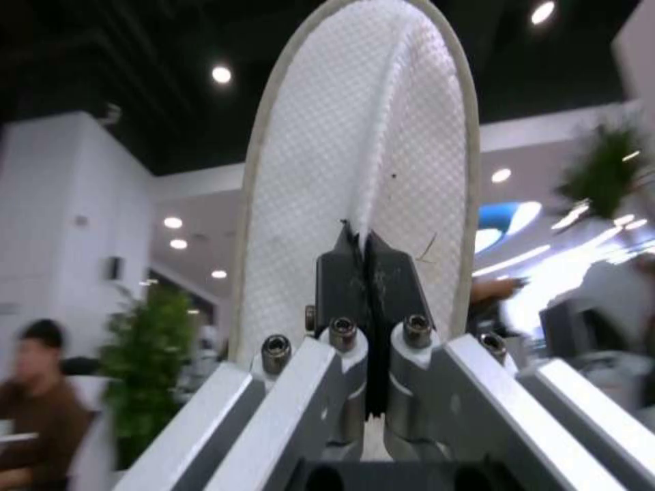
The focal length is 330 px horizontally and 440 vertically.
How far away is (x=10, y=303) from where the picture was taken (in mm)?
2617

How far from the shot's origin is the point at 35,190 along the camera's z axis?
290.4 centimetres

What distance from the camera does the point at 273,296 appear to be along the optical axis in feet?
0.554

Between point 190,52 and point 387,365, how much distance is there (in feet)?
12.831

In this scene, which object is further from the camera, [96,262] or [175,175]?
[175,175]

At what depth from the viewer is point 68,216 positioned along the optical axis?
9.281 ft

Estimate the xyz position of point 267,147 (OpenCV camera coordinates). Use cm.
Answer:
(-3.5, -4.2, 19.0)

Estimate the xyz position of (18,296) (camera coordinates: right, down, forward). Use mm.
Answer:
(-2462, 303, 2633)

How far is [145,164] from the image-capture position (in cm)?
385.4

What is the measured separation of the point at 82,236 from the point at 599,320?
360.0cm

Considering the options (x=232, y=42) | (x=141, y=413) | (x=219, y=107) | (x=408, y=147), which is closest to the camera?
(x=408, y=147)

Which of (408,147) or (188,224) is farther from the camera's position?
(188,224)

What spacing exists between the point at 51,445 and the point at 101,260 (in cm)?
187.1

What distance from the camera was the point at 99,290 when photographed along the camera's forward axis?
307.7cm

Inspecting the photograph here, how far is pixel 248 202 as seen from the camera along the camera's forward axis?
0.185 m

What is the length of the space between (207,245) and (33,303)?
2.415 meters

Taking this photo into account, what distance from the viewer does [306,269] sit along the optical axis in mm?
166

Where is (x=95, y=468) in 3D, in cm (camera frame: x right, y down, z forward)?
(-178.0, 127.7, 252.6)

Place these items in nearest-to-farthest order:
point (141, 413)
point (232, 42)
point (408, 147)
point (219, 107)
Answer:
point (408, 147)
point (141, 413)
point (232, 42)
point (219, 107)

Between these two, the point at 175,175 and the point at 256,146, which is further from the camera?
the point at 175,175

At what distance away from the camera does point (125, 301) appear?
340.0 centimetres

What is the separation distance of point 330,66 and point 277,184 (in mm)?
61

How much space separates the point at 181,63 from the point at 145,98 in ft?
1.527
